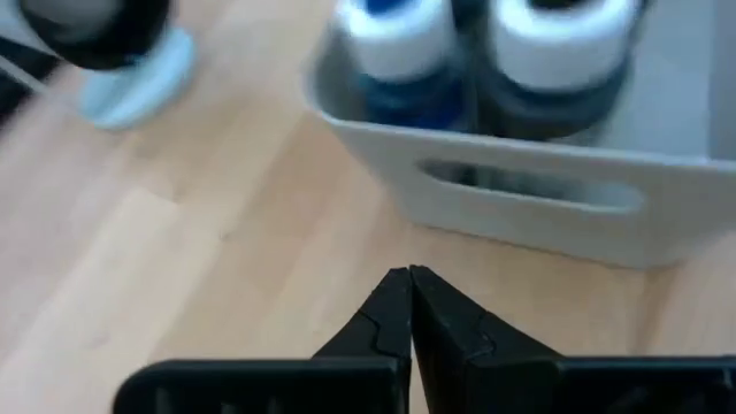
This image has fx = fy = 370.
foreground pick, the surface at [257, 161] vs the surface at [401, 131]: surface at [401, 131]
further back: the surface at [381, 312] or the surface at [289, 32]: surface at [289, 32]
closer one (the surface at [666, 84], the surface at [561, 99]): surface at [561, 99]
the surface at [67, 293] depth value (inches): 9
